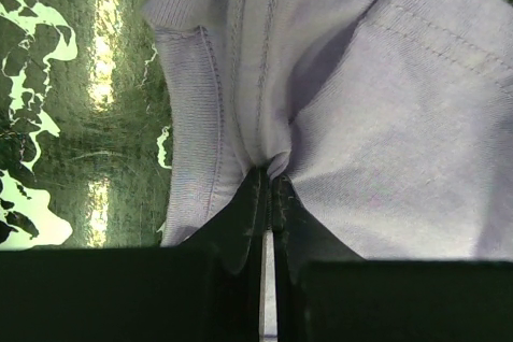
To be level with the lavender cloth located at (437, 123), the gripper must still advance 8 mm.
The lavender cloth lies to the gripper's right.
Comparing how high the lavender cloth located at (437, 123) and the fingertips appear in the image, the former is higher.
